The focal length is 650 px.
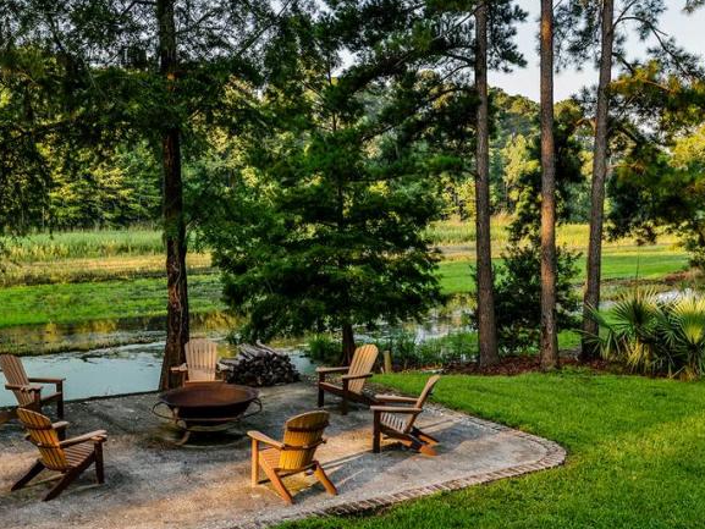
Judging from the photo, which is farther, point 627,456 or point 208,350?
point 208,350

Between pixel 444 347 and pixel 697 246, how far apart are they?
14.7 meters

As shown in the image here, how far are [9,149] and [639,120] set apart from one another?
12.0 m

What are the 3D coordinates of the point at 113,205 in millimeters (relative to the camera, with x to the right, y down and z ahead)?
(-20240, -4954, 53198)

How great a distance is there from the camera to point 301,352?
692 inches

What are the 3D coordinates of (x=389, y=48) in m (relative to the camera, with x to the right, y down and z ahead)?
(0.63, -3.93, 11.97)

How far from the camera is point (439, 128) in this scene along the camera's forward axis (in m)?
13.9

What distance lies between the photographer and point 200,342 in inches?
372

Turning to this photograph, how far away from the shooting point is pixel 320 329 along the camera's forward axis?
14055 mm

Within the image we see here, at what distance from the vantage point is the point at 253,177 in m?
16.5

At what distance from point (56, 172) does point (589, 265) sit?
33.8 ft

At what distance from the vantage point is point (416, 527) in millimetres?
5225

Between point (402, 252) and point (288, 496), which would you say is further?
point (402, 252)

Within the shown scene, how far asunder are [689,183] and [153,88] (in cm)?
1085

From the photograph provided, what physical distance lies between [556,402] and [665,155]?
280 inches

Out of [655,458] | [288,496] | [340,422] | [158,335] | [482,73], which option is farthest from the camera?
[158,335]

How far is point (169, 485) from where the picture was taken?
6037 millimetres

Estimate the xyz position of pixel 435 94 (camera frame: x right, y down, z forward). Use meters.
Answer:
(1.63, -3.42, 13.36)

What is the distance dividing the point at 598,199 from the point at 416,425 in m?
7.02

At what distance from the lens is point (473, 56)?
1296cm

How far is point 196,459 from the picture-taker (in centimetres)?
683

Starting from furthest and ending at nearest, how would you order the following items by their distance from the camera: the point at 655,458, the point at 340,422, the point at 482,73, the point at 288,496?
1. the point at 482,73
2. the point at 340,422
3. the point at 655,458
4. the point at 288,496

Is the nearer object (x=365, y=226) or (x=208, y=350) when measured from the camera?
(x=208, y=350)
